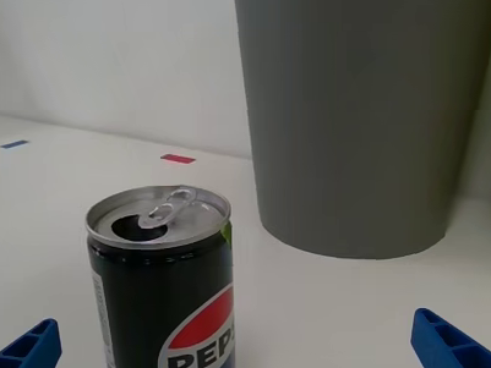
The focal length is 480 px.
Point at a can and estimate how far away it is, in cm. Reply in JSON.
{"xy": [162, 276], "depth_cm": 15.5}
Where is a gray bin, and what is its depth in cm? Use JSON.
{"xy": [366, 56], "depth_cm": 28.5}
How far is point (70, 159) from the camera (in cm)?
58.7
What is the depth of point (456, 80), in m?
0.299
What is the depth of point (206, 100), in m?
0.588
